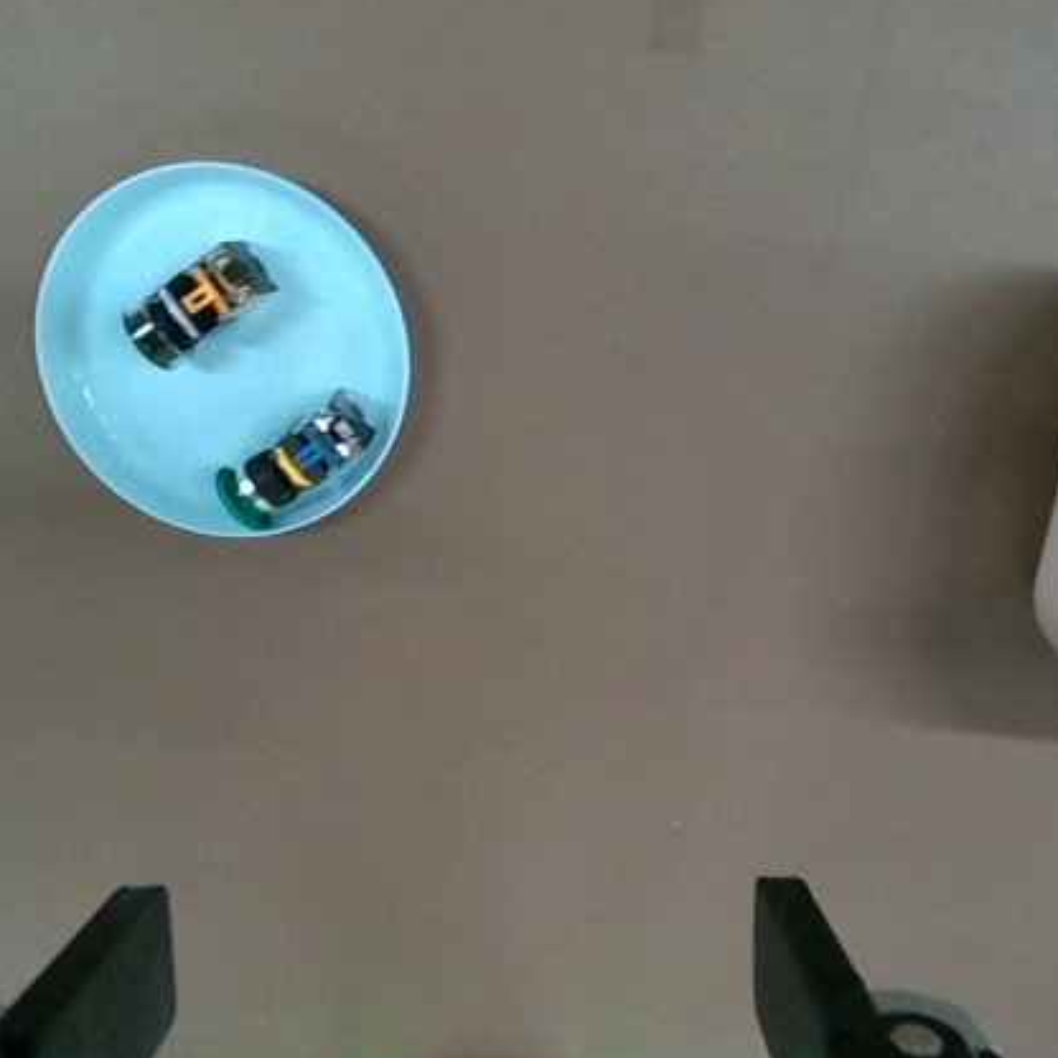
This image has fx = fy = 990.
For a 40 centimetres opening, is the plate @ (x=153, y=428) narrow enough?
yes

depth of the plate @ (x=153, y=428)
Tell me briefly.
Depth: 51.6 centimetres.

